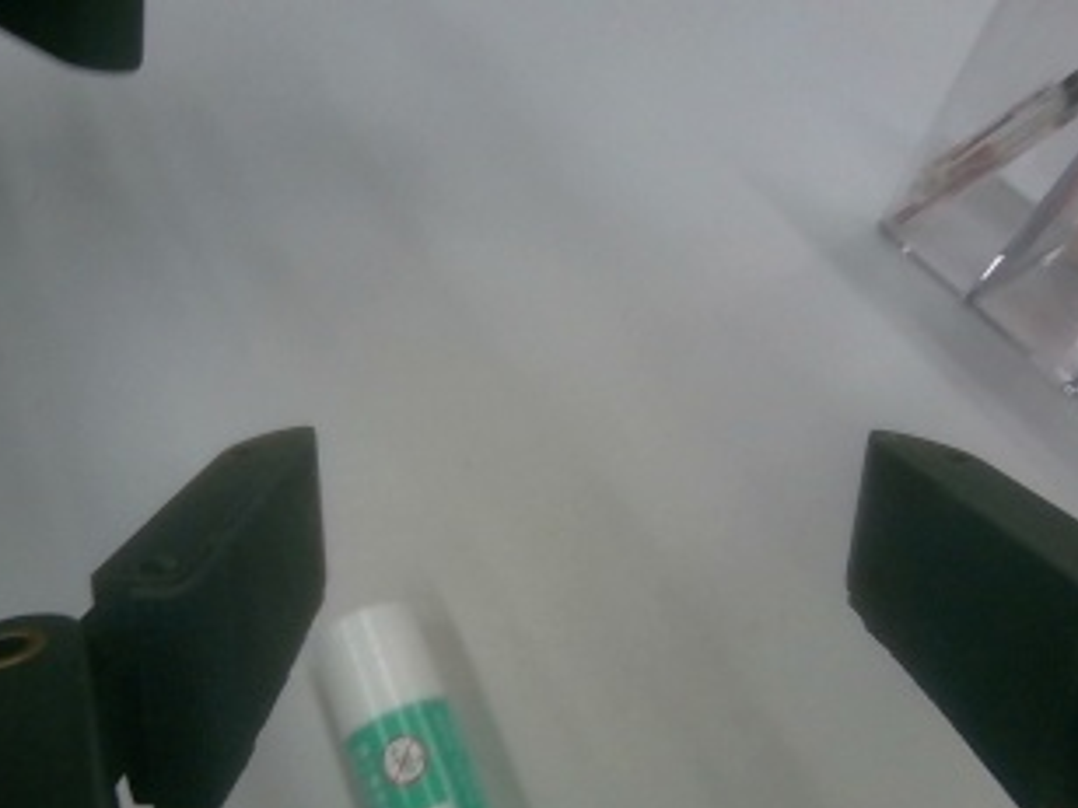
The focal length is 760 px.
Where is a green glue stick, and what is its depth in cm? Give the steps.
Location: (397, 729)
Opposite edges: (343, 756), (454, 714)
Size in the image = sqrt((454 - 343)**2 + (756 - 714)**2) = 119 px
True size ~ 2.7 cm
Depth = focal length * true size / size in the image = 760 * 2.7 / 119 = 17.2 cm
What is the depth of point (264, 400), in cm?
24.0
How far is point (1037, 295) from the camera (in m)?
0.231
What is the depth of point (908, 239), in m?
0.264
